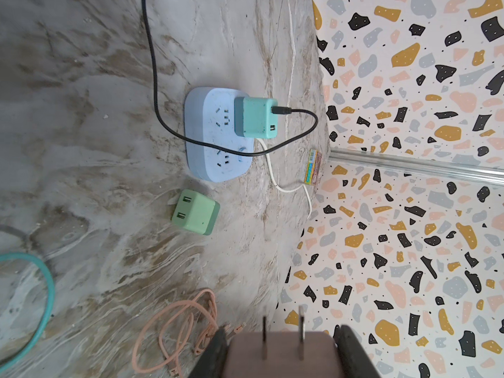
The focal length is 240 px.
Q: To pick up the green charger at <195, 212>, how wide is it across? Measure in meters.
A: about 0.048 meters
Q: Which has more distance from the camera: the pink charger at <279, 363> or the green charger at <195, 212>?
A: the green charger
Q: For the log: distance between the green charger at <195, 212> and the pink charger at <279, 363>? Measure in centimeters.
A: about 21.2 centimeters
